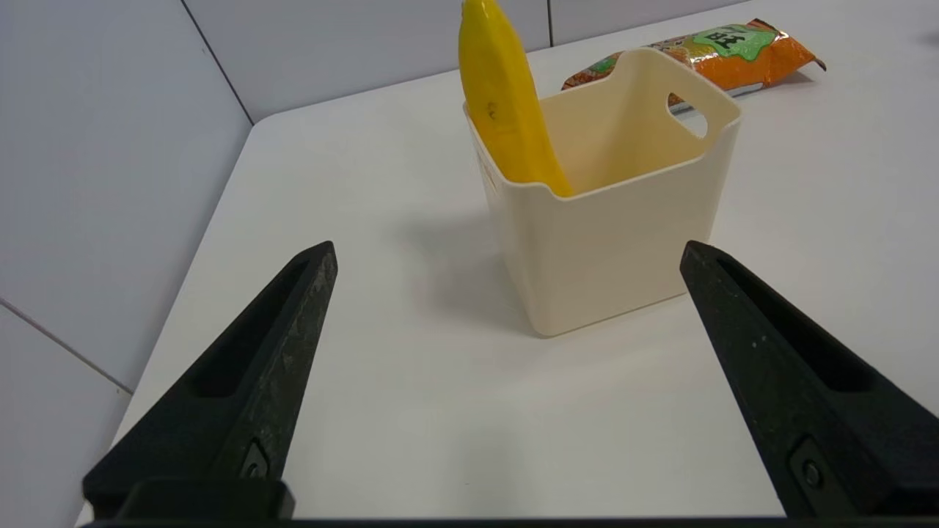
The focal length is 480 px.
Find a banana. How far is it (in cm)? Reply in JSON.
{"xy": [503, 107], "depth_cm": 24.0}
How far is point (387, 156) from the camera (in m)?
0.49
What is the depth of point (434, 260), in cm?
36.8
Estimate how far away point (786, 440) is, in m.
0.08
